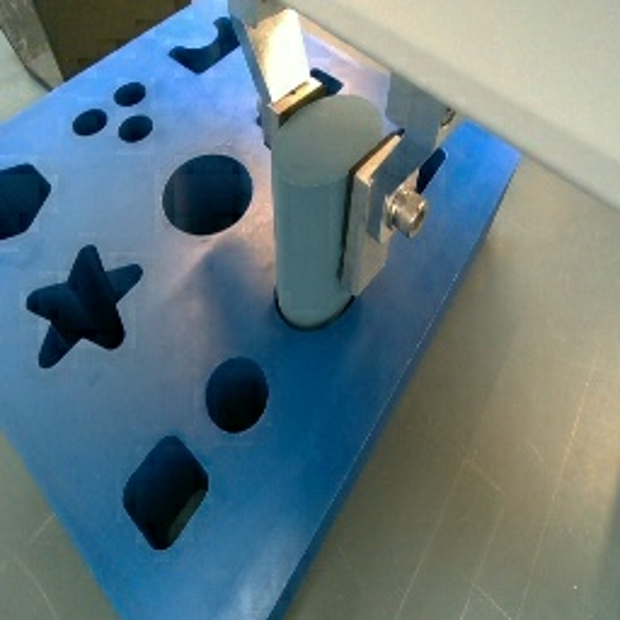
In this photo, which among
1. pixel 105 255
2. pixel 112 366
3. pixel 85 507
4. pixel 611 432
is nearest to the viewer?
pixel 85 507

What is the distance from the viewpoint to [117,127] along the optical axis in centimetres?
20.4

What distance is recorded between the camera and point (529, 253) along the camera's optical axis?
0.772 feet

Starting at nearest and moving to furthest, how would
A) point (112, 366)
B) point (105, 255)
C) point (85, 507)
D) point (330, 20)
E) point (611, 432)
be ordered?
point (330, 20), point (85, 507), point (112, 366), point (105, 255), point (611, 432)

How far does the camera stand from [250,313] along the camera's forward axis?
0.502 ft

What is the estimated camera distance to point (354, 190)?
113mm

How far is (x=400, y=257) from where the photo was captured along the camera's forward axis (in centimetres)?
16.7

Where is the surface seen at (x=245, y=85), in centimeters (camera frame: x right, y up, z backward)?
(-3.3, 10.0, -22.2)

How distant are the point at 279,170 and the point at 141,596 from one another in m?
0.103

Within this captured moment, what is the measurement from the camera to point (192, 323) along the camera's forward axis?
5.93 inches

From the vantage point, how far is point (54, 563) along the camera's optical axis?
158mm

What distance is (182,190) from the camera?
19.8cm

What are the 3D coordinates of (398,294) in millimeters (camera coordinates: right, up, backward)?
(40, 6, -158)

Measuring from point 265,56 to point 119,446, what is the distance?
0.357ft

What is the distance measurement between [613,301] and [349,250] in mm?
192

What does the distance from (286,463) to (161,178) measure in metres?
0.125

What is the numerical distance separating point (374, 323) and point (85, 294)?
0.128 m

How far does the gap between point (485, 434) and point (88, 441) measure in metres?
0.173

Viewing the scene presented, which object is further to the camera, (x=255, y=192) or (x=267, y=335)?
(x=255, y=192)

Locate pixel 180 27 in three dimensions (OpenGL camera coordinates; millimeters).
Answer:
(-82, 143, -251)

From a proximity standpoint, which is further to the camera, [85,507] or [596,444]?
[596,444]

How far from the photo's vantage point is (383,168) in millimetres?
111

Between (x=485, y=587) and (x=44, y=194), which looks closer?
(x=485, y=587)
